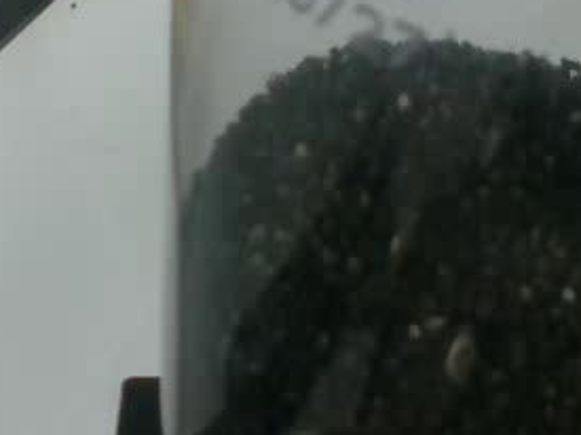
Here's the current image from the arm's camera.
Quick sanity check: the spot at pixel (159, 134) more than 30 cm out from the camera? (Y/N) Y
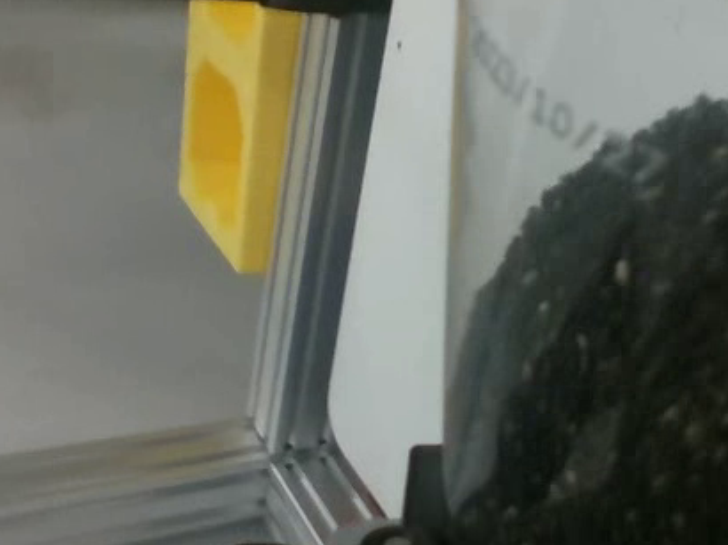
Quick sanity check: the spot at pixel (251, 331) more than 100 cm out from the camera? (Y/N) N
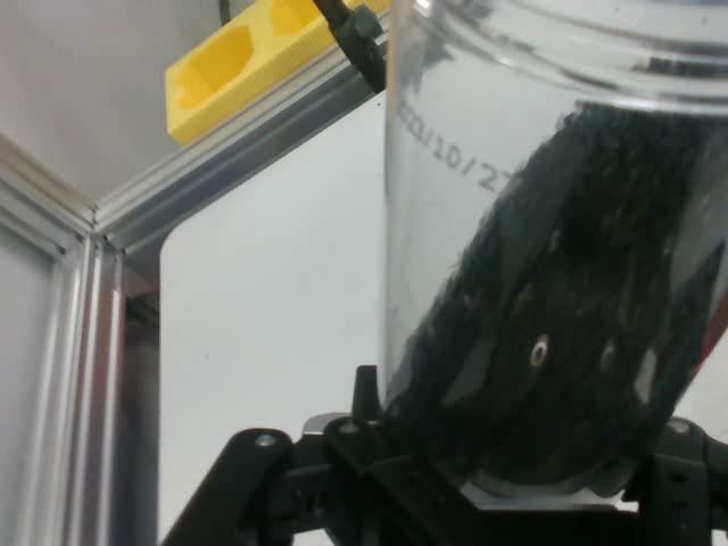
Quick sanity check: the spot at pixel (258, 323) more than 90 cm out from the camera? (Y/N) N
